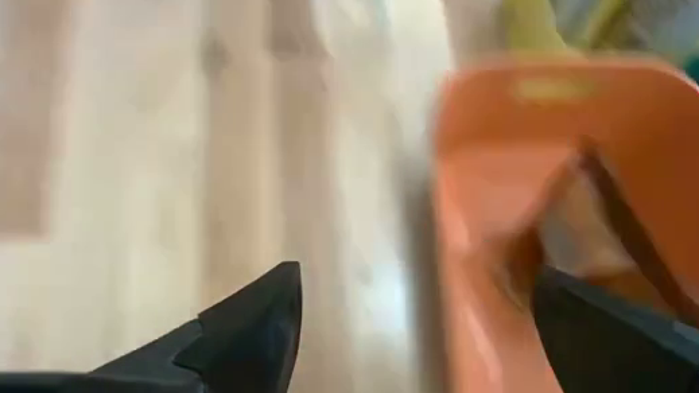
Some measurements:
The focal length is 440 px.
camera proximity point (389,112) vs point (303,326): Point (303,326)
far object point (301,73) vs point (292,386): Point (301,73)
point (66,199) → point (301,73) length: 0.160 m
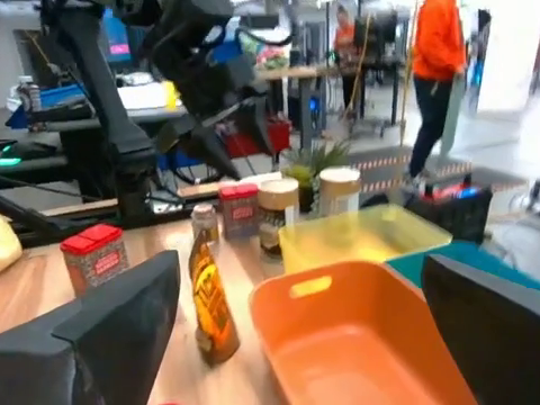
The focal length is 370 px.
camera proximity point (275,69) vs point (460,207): Point (460,207)
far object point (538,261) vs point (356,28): Point (356,28)
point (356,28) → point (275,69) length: 2.241 m
